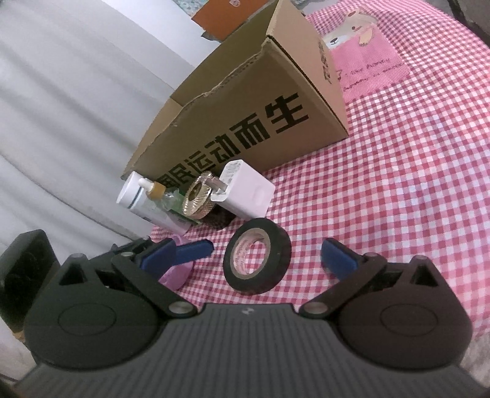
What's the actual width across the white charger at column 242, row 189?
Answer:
It's about 5.7cm across.
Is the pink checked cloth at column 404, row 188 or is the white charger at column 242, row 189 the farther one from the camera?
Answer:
the white charger
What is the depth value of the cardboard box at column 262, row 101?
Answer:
Close to 17.3cm.
